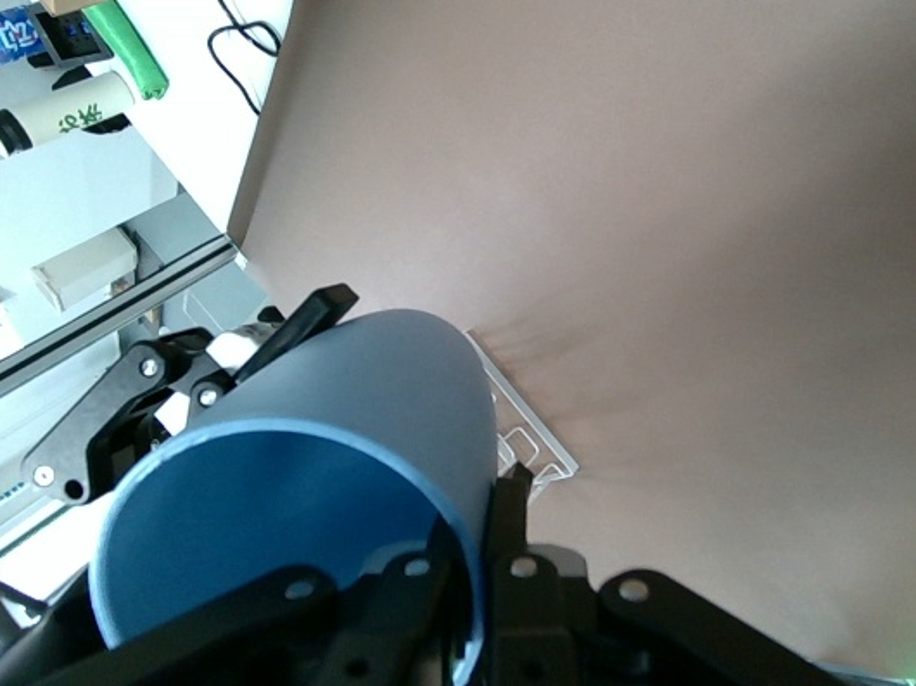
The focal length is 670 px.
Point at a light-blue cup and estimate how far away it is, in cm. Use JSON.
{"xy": [329, 465], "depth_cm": 19.7}
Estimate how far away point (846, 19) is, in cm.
37.3
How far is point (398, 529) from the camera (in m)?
0.188
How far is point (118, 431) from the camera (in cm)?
31.6
